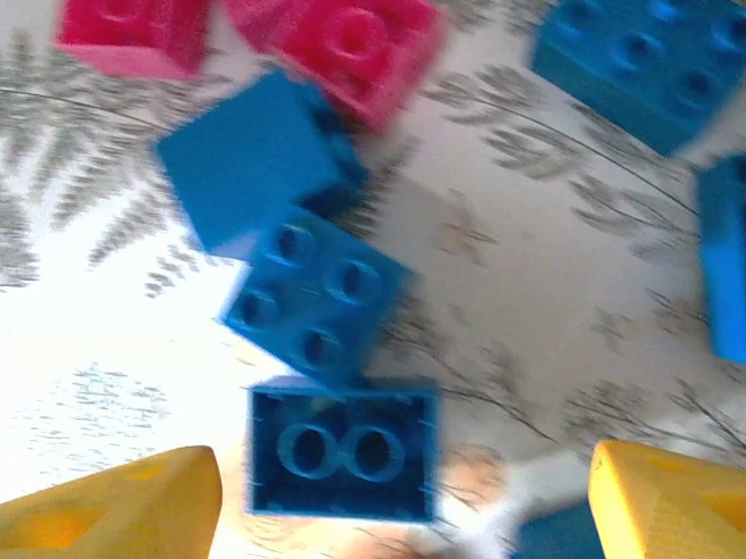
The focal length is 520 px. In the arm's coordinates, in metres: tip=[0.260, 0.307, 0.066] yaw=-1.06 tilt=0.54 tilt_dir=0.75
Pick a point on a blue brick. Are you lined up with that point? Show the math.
Blue brick: pixel (349, 452)
Going straight down, the gripper lands at: (422, 432)
Error right in the image ≈ -0.019 m
Error up in the image ≈ -0.004 m
Image right, in the arm's axes = (cos(yaw), sin(yaw)) = (cos(-1.06), sin(-1.06)) = (0.489, -0.872)
Image up, in the arm's axes = (-sin(yaw), cos(yaw)) = (0.872, 0.489)
Move = error right × image right + error up × image up = -0.019 × (0.489, -0.872) + (-0.004) × (0.872, 0.489) = (-0.013, 0.015) m
New position = tip + move = (0.260, 0.307) + (-0.013, 0.015) = (0.247, 0.322) m
Length of the move = √((-0.013)² + 0.015²) = 0.01985 m
Lined up (within 0.02 m)? 0.01985 < 0.02, so yes
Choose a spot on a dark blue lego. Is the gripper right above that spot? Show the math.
Dark blue lego: pixel (272, 146)
Going straight down, the gripper lands at: (422, 432)
Error right in the image ≈ -0.033 m
Error up in the image ≈ 0.068 m
Image right, in the arm's axes = (cos(yaw), sin(yaw)) = (cos(-1.06), sin(-1.06)) = (0.489, -0.872)
Image up, in the arm's axes = (-sin(yaw), cos(yaw)) = (0.872, 0.489)
Move = error right × image right + error up × image up = -0.033 × (0.489, -0.872) + 0.068 × (0.872, 0.489) = (0.043, 0.062) m
New position = tip + move = (0.260, 0.307) + (0.043, 0.062) = (0.303, 0.369) m
Length of the move = √(0.043² + 0.062²) = 0.075 m
Lined up (within 0.02 m)? 0.075 ≥ 0.02, so no
